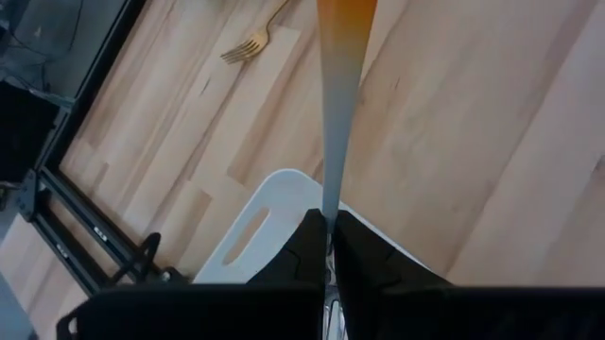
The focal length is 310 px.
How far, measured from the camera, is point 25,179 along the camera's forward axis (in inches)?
17.35

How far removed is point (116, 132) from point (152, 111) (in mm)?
68

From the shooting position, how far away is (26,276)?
0.415 m

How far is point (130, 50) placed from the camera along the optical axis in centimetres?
44.5

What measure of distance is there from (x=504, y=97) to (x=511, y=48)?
0.043 meters

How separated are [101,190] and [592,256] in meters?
0.508

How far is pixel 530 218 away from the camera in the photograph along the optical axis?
0.220m

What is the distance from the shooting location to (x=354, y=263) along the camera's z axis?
0.242ft

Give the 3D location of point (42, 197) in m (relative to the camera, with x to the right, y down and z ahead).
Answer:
(-0.373, 0.036, 0.430)

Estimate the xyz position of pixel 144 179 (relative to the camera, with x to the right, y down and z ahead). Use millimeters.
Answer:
(-199, 9, 379)

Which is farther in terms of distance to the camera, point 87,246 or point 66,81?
point 66,81

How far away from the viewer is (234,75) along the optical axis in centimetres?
35.6

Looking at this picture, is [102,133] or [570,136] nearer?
[570,136]

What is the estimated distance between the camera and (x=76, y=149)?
446 mm

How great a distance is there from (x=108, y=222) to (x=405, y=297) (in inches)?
16.73

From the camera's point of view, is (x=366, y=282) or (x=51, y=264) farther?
(x=51, y=264)

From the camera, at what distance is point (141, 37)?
1.448ft
